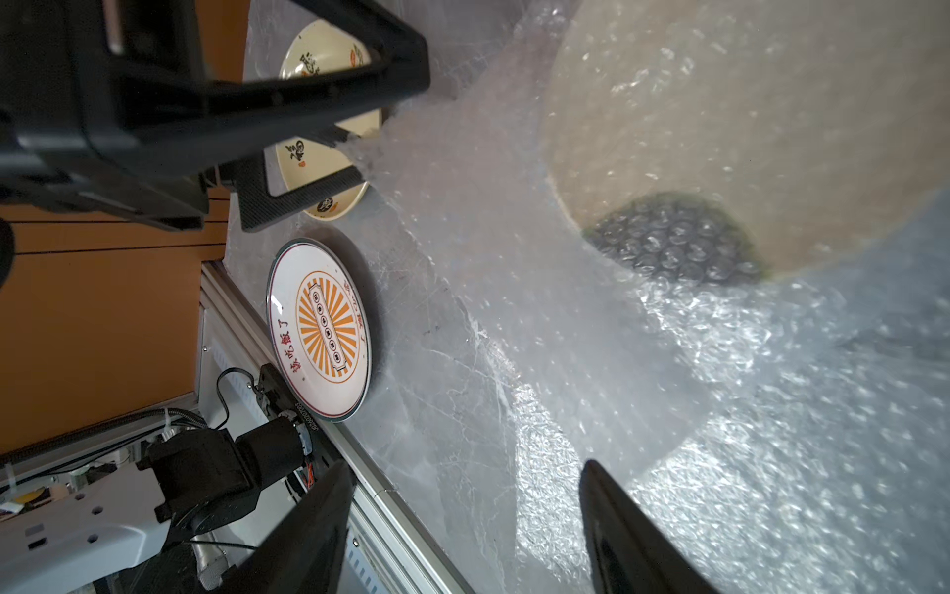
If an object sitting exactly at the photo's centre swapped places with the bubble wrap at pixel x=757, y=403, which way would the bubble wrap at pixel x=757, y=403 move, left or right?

Left

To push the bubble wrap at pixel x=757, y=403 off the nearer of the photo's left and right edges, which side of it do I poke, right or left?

Left

